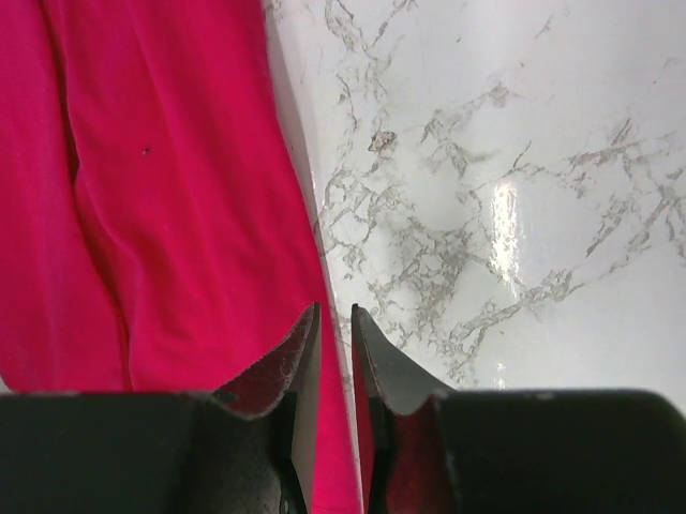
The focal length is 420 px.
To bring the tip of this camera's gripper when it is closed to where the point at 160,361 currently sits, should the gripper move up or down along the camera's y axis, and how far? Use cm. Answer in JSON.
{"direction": "down", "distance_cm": 3.7}

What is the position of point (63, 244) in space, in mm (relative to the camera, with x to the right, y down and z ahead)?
(-155, -7, 231)

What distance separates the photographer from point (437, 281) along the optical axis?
0.191 metres

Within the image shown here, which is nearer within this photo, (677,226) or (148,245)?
(677,226)

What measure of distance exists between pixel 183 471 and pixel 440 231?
167 millimetres

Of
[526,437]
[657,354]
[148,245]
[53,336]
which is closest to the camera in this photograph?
[526,437]

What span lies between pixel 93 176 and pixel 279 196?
0.341 feet

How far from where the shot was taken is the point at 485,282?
0.186 metres

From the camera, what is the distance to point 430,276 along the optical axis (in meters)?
0.192

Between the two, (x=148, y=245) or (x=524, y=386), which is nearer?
(x=524, y=386)

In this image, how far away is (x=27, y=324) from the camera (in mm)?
257

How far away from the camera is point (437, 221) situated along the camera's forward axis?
185 millimetres

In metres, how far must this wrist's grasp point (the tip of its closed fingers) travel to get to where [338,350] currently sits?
0.068

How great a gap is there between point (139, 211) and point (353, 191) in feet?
0.370

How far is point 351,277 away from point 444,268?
0.044 meters

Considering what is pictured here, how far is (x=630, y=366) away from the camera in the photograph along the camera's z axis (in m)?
0.179

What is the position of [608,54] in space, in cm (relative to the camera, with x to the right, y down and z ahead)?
(10.0, -7.6, 15.4)

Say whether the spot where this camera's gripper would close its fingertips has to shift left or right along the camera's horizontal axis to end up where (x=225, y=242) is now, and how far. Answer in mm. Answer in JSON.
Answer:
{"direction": "left", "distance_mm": 54}

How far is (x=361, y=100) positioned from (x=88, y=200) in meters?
0.156

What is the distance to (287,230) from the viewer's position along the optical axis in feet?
0.653

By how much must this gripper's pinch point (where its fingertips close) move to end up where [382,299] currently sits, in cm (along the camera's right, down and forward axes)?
(2.1, -0.1, 5.1)

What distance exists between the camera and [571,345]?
0.599 ft

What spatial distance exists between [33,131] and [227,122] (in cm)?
11.6

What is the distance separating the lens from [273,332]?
0.210 meters

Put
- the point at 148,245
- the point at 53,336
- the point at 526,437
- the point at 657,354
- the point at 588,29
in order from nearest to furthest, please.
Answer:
the point at 526,437 < the point at 588,29 < the point at 657,354 < the point at 148,245 < the point at 53,336

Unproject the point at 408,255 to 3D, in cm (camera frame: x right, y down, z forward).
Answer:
(3.1, -0.1, 19.2)
